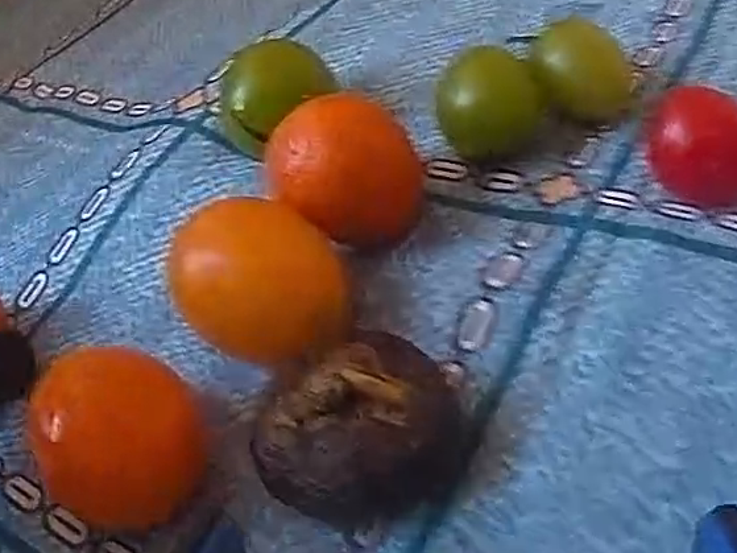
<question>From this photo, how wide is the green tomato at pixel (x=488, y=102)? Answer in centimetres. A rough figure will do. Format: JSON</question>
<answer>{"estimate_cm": 3}</answer>
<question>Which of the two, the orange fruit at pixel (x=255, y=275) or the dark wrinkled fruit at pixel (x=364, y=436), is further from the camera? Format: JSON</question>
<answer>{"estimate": "orange fruit"}</answer>
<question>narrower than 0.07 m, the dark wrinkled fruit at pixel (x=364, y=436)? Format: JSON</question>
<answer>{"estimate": true}</answer>
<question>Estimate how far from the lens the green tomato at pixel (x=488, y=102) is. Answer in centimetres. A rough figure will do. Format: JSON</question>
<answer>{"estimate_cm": 20}</answer>
